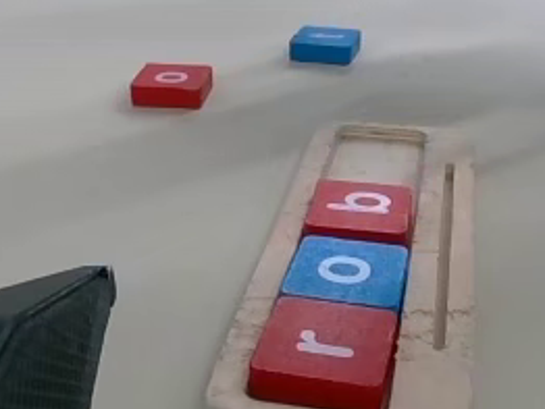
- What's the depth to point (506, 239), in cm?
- Approximately 25.1 centimeters
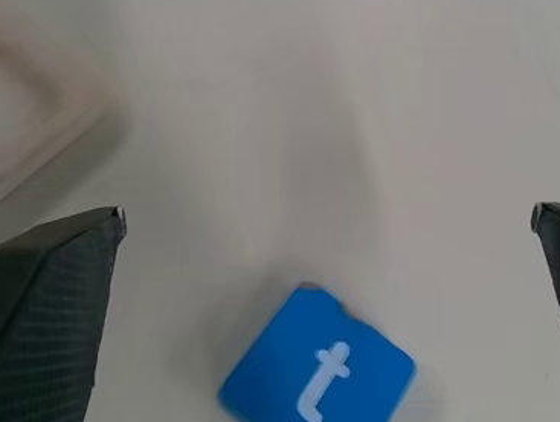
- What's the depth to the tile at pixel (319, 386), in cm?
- Approximately 13.2 centimeters
